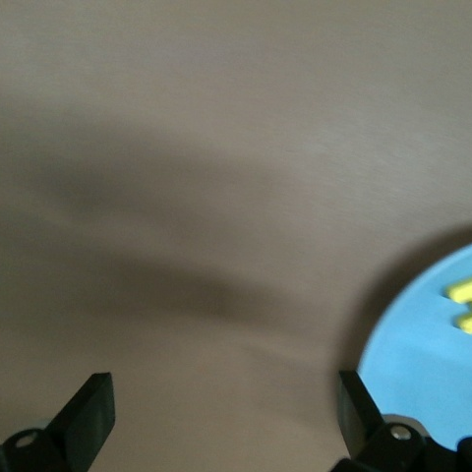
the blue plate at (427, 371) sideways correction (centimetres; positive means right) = +12
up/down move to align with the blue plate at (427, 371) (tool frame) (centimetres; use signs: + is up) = -3
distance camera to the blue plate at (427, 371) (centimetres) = 23
